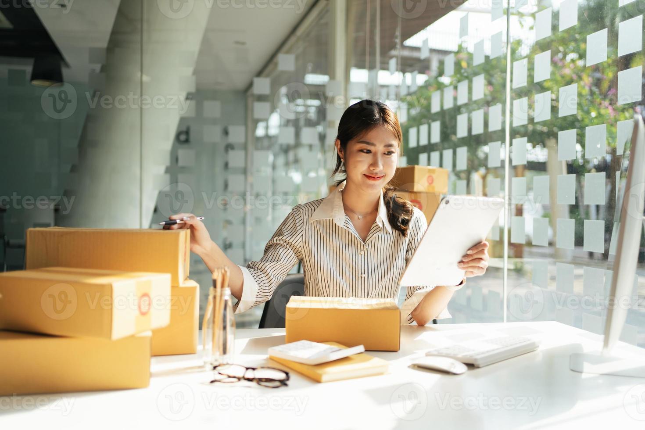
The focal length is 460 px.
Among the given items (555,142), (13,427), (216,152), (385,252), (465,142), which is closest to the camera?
(13,427)

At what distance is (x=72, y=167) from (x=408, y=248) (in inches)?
99.0

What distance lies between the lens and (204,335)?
1.06m

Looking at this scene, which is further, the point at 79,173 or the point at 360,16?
the point at 360,16

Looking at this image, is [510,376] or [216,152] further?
[216,152]

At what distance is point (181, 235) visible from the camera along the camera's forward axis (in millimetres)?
1090

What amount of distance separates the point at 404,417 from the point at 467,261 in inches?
26.8

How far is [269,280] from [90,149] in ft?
7.22

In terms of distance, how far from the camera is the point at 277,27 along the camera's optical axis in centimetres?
386

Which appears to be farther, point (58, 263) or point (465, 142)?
point (465, 142)

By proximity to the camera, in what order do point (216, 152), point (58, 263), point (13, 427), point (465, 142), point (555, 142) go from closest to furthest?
point (13, 427), point (58, 263), point (555, 142), point (465, 142), point (216, 152)

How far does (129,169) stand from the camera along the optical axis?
331cm

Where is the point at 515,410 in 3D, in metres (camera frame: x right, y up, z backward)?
(0.37, -0.38, -0.89)

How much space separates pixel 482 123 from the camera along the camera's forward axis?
2.81 meters

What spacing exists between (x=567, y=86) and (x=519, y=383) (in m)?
1.63

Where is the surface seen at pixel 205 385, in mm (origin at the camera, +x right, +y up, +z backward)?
(-245, -357, -970)

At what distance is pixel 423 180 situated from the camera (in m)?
2.75

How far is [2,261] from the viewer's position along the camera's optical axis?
10.5ft

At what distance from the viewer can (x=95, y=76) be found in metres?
3.24

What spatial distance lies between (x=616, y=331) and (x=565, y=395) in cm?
28

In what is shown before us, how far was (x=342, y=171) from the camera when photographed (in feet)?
6.58

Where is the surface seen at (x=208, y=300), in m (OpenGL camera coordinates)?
(-0.26, -0.19, -1.04)

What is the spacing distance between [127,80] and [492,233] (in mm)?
2666
